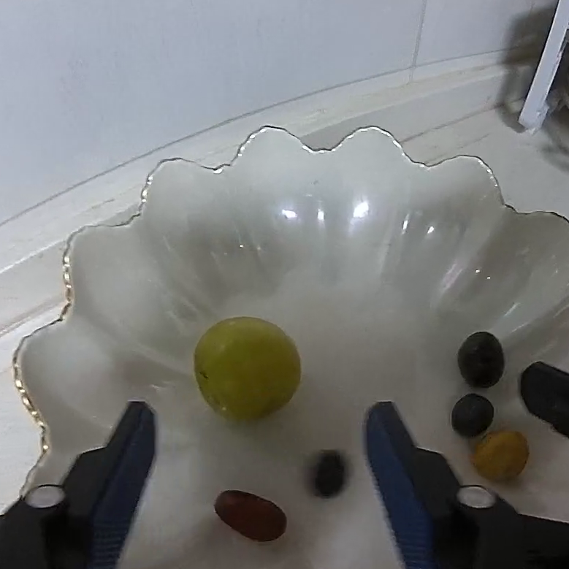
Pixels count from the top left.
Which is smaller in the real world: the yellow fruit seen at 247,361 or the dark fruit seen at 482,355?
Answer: dark fruit
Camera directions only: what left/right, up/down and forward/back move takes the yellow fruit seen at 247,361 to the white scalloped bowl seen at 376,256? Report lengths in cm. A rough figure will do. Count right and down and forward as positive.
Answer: 7, -5, 7
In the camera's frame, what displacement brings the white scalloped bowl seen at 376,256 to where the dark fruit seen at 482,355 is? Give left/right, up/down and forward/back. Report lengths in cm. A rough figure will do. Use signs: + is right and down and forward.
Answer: 4, 5, -5
